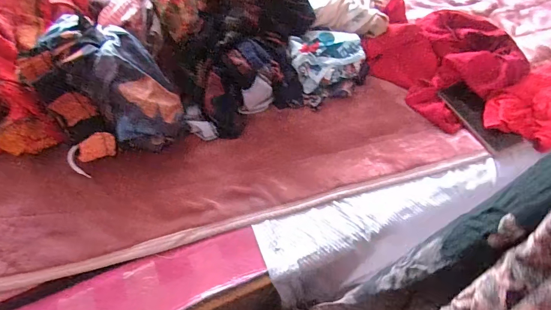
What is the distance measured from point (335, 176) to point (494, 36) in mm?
503

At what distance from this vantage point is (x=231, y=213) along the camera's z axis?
0.54m

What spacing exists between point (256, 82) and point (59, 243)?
382mm

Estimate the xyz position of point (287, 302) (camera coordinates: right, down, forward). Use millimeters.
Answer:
(20, 234, 555)

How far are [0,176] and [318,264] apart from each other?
47.6 cm

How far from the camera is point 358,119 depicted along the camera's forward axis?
667 millimetres

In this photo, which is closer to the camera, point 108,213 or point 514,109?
point 108,213

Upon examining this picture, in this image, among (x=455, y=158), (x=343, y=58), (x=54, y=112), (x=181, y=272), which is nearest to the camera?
(x=181, y=272)

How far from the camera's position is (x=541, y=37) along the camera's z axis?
888mm

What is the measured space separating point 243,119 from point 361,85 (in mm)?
258

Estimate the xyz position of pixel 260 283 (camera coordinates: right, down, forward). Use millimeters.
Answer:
(-20, 177, 483)

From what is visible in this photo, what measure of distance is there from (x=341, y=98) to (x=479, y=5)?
1.999 ft

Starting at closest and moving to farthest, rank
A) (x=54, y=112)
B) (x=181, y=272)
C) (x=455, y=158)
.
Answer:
(x=181, y=272) → (x=54, y=112) → (x=455, y=158)

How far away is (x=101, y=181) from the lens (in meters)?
0.53

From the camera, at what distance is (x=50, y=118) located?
0.53m

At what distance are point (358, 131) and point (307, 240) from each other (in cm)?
24.3

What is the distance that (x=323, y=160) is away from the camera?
0.61m

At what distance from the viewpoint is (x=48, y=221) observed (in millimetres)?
493

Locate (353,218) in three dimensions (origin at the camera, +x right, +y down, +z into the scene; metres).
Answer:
(0.121, 0.099, 0.545)

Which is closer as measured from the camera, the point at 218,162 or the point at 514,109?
the point at 218,162

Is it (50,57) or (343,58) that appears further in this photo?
(343,58)

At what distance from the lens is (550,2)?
1.03 m

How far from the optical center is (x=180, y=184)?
549 mm
